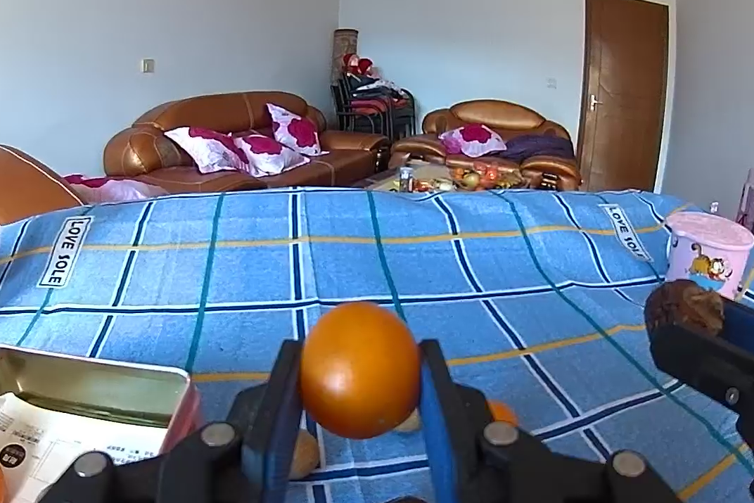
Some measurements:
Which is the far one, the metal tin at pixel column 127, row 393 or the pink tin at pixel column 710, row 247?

The pink tin is farther.

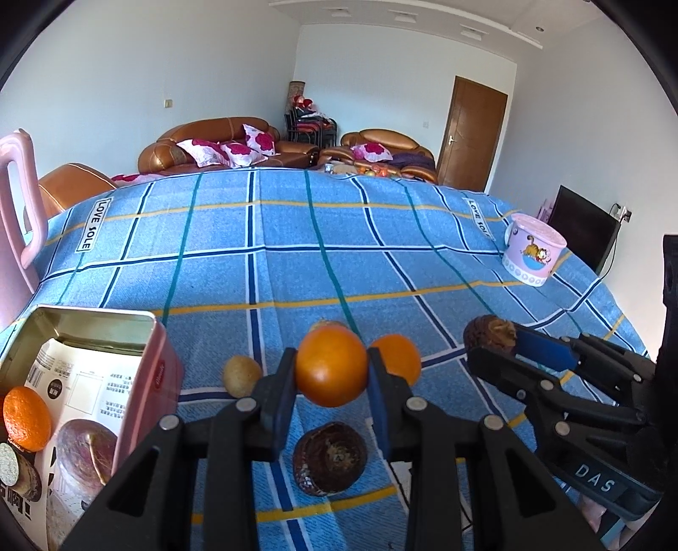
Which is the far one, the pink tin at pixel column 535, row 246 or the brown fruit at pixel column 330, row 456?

The pink tin is farther.

